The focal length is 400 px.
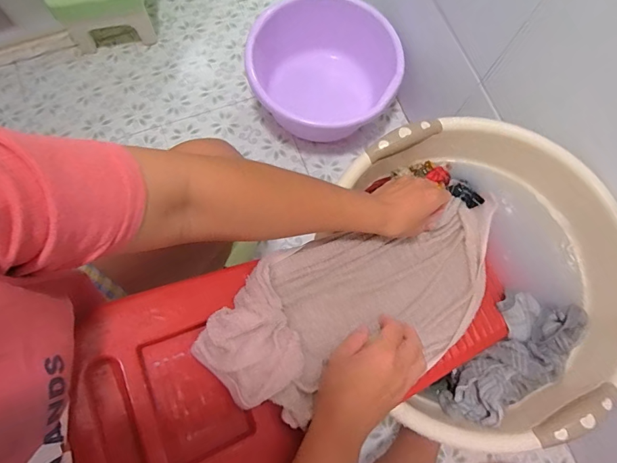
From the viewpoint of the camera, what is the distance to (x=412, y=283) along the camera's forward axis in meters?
0.49

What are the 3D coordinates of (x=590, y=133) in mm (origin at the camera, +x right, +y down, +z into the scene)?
(692, -240, 977)

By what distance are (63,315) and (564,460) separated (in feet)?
3.36

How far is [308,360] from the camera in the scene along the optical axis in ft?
1.28

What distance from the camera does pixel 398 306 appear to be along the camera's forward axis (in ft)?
1.53

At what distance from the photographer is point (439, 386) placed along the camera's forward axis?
0.54m

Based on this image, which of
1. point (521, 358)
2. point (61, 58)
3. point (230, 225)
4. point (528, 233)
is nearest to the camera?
point (230, 225)

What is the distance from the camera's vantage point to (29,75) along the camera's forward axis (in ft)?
3.54

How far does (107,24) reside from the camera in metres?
1.02

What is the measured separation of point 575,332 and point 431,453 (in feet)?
1.12

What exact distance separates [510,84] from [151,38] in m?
0.99

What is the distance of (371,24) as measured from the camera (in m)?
1.02

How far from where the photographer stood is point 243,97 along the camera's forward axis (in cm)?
105.2

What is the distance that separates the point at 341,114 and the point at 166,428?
976 mm

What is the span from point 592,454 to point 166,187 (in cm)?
110.9

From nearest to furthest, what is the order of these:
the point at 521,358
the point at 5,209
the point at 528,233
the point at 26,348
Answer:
the point at 5,209
the point at 26,348
the point at 521,358
the point at 528,233

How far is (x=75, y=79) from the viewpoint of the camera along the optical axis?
1.07m

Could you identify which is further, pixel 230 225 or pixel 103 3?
pixel 103 3

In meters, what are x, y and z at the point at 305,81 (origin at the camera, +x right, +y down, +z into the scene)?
(-0.008, -0.398, 1.061)

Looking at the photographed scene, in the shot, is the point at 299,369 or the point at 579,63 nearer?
the point at 299,369

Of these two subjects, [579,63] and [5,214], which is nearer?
[5,214]

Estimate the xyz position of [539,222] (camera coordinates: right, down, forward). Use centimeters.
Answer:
(34.9, -1.4, 60.2)

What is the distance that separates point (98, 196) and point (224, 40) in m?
1.00
